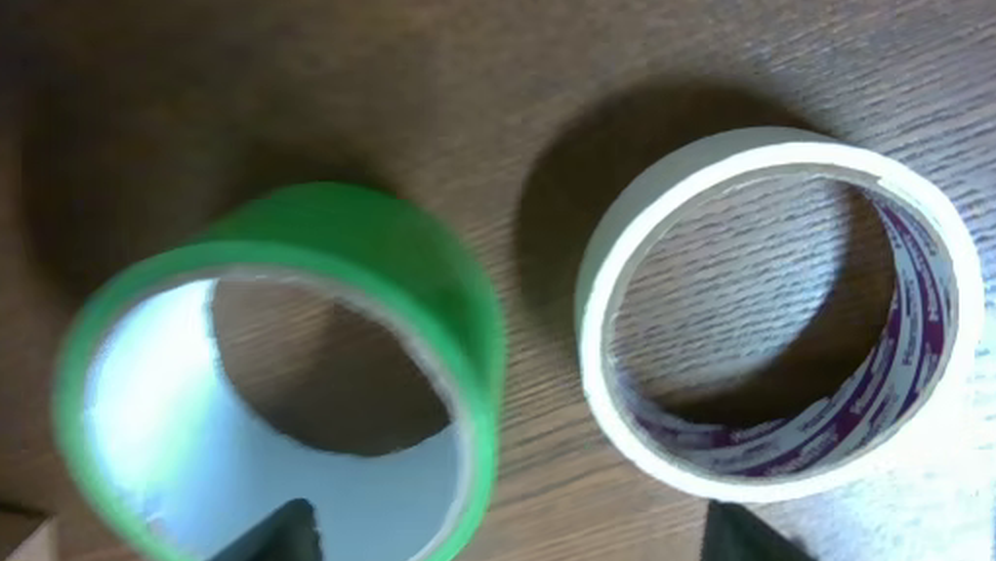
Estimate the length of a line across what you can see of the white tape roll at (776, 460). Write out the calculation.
True span ~ 9.1 cm
Edge pixels: (577, 314), (983, 314)
Span in the image = 983 - 577 = 406 px
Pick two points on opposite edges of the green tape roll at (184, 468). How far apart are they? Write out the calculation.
True span ~ 8.5 cm
Edge pixels: (68, 337), (496, 430)
Span in the image = sqrt((496 - 68)**2 + (430 - 337)**2) = 438 px
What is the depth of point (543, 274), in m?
0.167
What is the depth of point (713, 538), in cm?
9.1
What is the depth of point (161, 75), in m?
0.151
